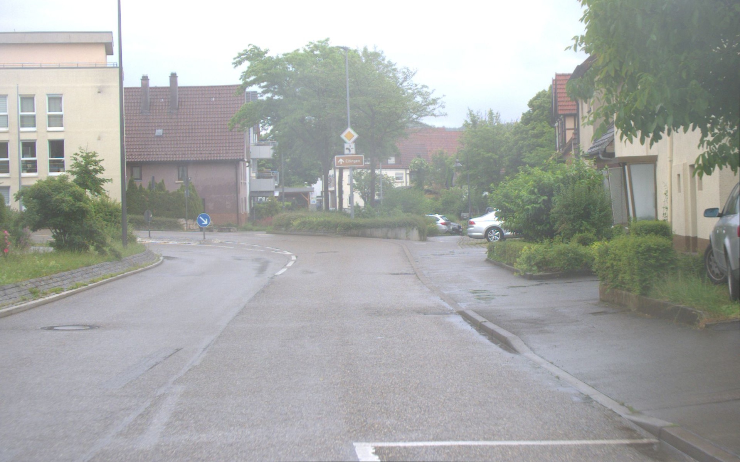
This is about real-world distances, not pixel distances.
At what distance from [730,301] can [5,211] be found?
26016 mm

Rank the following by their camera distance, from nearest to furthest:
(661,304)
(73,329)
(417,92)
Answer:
1. (661,304)
2. (73,329)
3. (417,92)

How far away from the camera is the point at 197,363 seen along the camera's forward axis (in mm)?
13230

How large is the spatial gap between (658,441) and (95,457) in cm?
367

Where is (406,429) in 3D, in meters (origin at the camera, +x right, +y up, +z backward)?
(0.27, -1.42, -9.33)

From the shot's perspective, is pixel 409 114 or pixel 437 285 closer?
pixel 437 285

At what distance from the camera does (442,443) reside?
8778mm

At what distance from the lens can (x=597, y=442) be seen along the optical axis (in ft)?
28.7

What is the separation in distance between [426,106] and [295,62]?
860 cm

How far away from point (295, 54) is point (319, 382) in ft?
181

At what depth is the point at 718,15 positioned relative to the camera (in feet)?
49.3

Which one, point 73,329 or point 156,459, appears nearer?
point 156,459

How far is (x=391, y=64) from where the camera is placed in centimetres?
7137

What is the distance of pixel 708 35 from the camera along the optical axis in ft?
51.8

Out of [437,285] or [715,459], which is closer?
[715,459]

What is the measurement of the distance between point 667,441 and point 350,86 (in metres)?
58.3

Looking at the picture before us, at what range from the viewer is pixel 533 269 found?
2605 centimetres

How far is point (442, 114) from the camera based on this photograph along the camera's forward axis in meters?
60.6

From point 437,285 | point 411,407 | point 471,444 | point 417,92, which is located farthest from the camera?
point 417,92

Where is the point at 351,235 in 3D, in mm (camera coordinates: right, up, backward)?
(-722, -391, -58683)

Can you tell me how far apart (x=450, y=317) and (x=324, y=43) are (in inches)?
1877

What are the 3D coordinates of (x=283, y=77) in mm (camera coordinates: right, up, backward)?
(-4125, 7265, -64672)

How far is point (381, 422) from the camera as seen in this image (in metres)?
9.62
